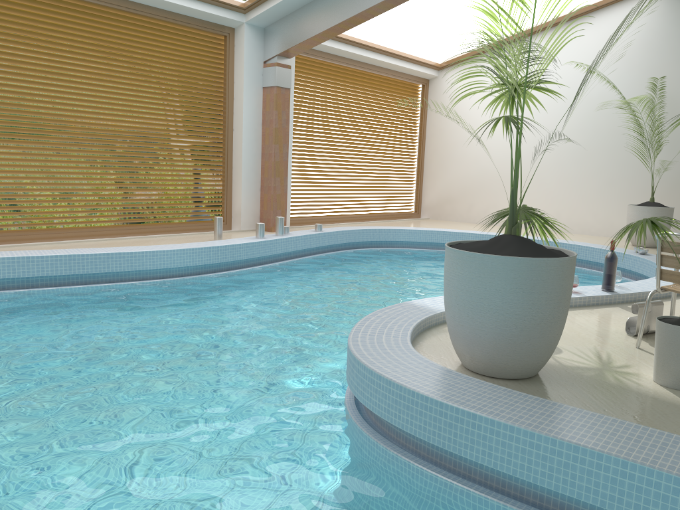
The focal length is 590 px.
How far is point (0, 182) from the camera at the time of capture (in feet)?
22.3

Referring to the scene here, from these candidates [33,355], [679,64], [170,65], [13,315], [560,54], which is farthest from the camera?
[560,54]

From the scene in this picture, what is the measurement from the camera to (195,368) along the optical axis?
145 inches

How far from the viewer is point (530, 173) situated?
11451mm

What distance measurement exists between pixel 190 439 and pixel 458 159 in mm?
10625

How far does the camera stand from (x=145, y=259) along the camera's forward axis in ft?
20.3

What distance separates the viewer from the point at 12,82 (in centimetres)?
681

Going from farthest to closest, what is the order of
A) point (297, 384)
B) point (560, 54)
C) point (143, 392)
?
point (560, 54) > point (297, 384) > point (143, 392)

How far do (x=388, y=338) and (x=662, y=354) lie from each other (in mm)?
1397

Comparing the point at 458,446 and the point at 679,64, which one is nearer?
the point at 458,446

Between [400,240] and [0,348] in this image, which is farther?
[400,240]

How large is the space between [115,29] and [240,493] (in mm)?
7072

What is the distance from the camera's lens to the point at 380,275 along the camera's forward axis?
23.6 feet

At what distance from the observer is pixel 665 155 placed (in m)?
9.91

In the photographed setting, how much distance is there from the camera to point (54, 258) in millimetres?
5689

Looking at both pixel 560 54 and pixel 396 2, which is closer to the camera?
pixel 396 2

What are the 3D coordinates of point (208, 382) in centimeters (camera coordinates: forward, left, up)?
(347, 77, -75)

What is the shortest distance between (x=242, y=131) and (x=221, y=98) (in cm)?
68

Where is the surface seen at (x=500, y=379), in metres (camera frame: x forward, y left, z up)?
(2.97, -0.81, -0.63)

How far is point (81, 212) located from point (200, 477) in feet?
19.9

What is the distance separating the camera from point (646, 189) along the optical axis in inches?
399

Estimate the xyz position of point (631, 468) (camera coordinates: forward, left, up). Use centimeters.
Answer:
(200, -99, -73)

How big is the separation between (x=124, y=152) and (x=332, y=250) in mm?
3298
